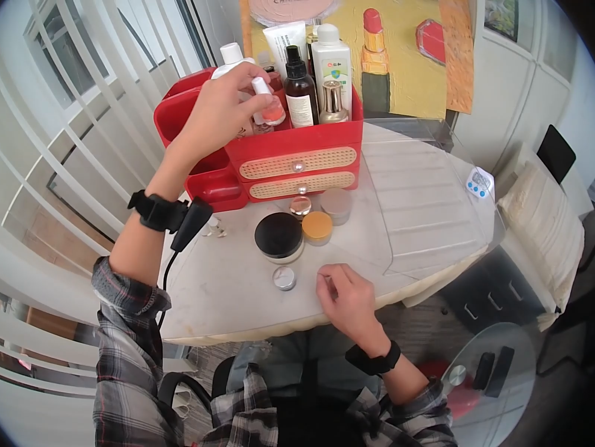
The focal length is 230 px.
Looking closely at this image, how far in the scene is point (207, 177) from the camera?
1.495 feet

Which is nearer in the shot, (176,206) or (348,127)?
(176,206)

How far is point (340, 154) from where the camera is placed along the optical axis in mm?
348

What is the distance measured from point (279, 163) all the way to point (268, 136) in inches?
2.01

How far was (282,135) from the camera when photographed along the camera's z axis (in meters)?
0.319

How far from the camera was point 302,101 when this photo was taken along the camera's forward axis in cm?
27.4

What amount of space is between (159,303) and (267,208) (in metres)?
0.281

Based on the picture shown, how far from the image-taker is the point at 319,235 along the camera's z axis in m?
0.372

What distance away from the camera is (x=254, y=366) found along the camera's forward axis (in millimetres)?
439

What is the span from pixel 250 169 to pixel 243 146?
0.047 m

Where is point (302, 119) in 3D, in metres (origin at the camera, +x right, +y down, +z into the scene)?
(0.009, -0.146, 0.300)

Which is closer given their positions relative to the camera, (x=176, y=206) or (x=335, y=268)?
(x=176, y=206)

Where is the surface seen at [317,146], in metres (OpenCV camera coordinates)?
(0.032, -0.117, 0.336)

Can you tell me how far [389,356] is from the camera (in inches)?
11.58

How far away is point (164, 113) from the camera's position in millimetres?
304

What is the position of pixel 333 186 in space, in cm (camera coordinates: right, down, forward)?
(6.6, -6.6, 40.9)

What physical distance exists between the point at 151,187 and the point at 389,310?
108.1cm

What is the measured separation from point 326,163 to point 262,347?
441 millimetres

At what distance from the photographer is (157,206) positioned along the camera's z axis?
7.96 inches

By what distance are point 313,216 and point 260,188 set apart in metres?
0.109
